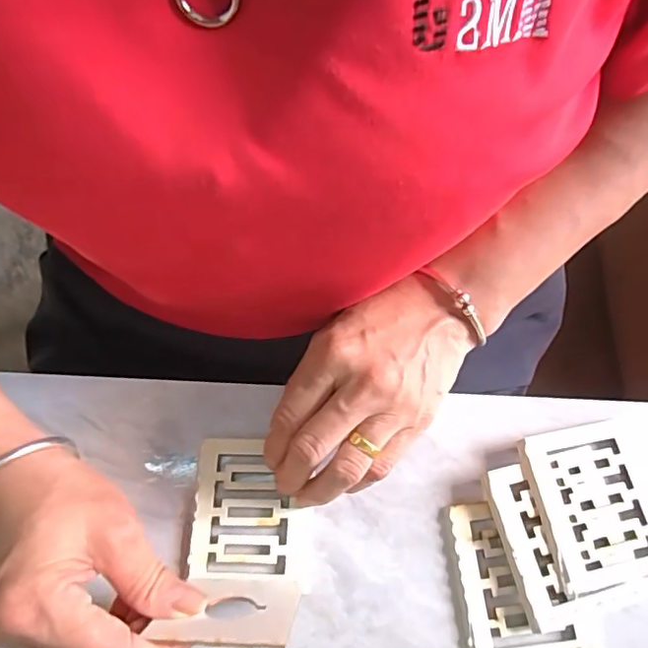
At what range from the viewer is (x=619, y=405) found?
296mm

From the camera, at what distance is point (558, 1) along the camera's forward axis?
0.183 m

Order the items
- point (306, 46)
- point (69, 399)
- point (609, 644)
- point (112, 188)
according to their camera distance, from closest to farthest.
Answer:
1. point (306, 46)
2. point (112, 188)
3. point (609, 644)
4. point (69, 399)

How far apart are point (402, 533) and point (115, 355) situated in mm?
238

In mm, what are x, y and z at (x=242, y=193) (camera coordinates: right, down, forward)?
(-29, -46, 209)

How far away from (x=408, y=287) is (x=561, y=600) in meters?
0.176

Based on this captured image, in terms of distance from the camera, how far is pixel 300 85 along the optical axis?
187mm

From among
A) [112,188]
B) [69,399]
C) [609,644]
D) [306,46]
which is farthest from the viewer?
[69,399]

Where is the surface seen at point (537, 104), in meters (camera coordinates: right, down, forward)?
(0.080, -0.080, 0.205)

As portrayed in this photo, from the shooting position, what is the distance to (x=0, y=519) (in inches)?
8.97

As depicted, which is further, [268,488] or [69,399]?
[69,399]

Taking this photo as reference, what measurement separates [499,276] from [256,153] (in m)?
0.143

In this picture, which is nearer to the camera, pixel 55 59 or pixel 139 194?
pixel 55 59

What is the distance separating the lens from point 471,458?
0.979ft

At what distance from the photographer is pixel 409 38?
0.177 m

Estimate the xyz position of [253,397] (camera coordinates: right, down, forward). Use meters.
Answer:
(-0.040, 0.045, 0.324)

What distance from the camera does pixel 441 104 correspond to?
0.190 metres

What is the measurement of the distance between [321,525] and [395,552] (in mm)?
43

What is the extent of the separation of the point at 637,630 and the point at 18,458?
304 millimetres

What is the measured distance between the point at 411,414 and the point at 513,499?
0.251 feet

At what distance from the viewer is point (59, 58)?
18.4 centimetres

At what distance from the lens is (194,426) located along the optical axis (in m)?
0.322

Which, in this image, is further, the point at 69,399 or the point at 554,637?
the point at 69,399
